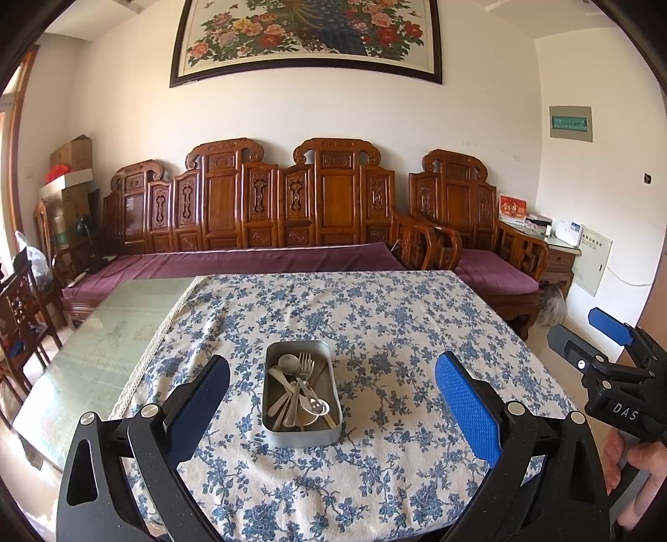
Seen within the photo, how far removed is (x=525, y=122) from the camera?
131.9 centimetres

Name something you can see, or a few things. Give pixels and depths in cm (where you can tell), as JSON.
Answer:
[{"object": "grey metal tin", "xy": [272, 435], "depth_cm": 31.8}, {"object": "carved wooden sofa", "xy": [259, 209], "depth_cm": 143.9}, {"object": "glass-topped table", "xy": [104, 332]}, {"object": "blue-flowered tablecloth", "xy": [396, 354], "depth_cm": 54.9}]

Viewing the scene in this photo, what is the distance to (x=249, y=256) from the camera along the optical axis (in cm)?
134.5

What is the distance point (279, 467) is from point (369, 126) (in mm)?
1660

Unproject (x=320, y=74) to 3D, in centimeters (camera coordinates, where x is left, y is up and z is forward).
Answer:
(7.9, 128.5, 118.9)

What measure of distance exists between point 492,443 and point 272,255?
136.3cm

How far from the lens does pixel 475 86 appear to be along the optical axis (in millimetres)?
1219

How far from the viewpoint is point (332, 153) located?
138.5 centimetres

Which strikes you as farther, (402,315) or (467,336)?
(402,315)

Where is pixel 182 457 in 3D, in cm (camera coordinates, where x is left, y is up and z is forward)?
(5.2, -6.0, 6.2)

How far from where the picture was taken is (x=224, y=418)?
37.9 cm

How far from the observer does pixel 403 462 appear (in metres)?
0.317

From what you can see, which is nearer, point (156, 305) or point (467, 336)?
point (467, 336)

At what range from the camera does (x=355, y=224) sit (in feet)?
4.933

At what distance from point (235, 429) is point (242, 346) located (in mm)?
224

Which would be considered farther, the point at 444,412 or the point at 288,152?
the point at 288,152

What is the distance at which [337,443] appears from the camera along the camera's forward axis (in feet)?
1.162

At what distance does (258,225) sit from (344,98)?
95.7 cm
